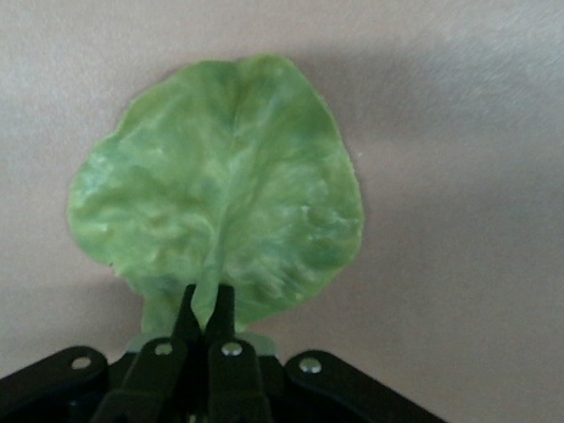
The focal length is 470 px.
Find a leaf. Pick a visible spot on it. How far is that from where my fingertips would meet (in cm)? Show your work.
Where the fingertips would meet: pixel (209, 327), depth ≈ 16.4 cm
Leaf: pixel (219, 183), depth ≈ 15.1 cm
Forward = object depth − fingertip depth = 15.1 − 16.4 = -1.3 cm
Right of the fingertips ≈ 0.4 cm
Down from the fingertips ≈ -5.1 cm
Distance = √(forward² + right² + down²) = √((-1.3)² + 0.4² + (-5.1)²) = 5.3 cm
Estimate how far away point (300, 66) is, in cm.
16.4
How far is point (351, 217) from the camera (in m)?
0.157
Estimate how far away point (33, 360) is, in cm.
17.5
